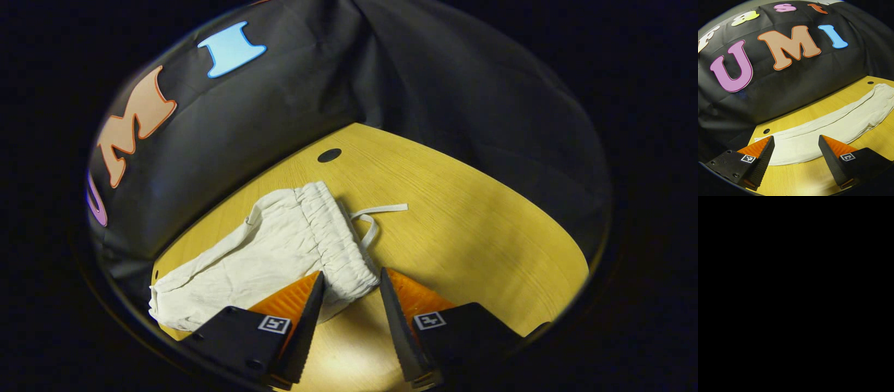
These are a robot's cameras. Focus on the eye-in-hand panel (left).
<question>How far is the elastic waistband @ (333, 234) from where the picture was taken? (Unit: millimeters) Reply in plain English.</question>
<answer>The elastic waistband @ (333, 234) lies at roughly 159 mm from the camera.</answer>
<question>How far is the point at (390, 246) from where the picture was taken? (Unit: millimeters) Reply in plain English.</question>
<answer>The point at (390, 246) lies at roughly 171 mm from the camera.</answer>
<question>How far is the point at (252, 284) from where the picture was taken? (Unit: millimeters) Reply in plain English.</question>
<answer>The point at (252, 284) lies at roughly 161 mm from the camera.</answer>
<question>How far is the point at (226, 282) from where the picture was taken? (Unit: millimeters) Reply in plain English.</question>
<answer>The point at (226, 282) lies at roughly 175 mm from the camera.</answer>
